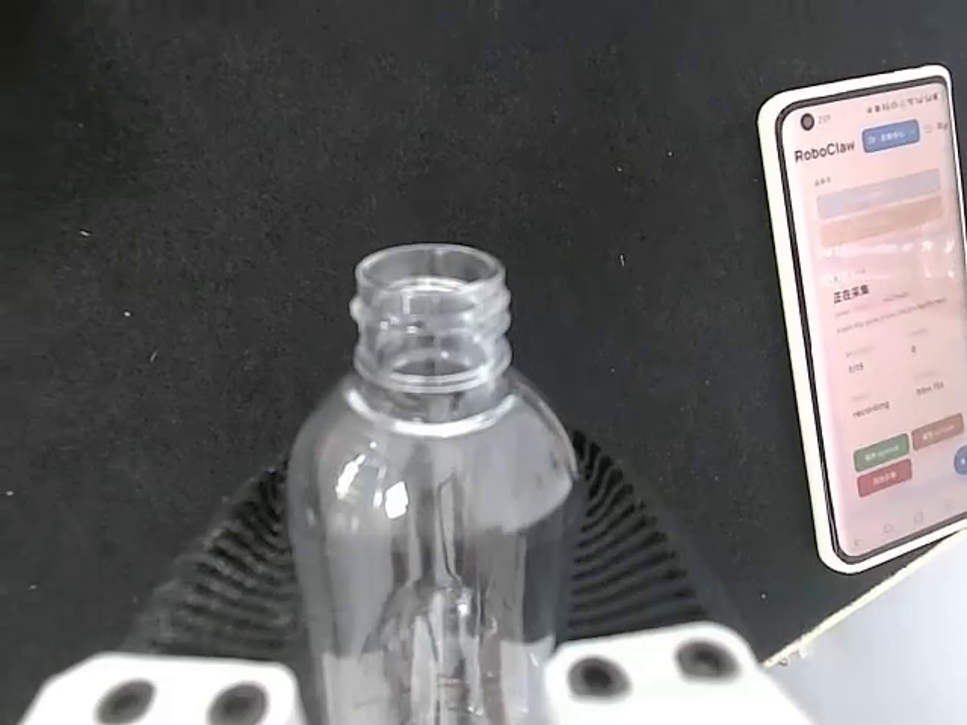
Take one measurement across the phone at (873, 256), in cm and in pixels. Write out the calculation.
Physical size ~ 16.5 cm
Endpoints: (851, 78), (910, 549)
Apparent size = sqrt((910 - 851)**2 + (549 - 78)**2) = 475 px
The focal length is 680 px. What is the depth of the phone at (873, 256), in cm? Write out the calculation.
Depth = focal length * physical size / apparent size = 680 * 16.5 / 475 = 23.6 cm
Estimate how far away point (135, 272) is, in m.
0.17
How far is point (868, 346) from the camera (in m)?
0.23
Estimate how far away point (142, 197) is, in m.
0.17
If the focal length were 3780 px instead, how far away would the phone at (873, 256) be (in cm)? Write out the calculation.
Depth = focal length * physical size / apparent size = 3780 * 16.5 / 475 = 131.3 cm
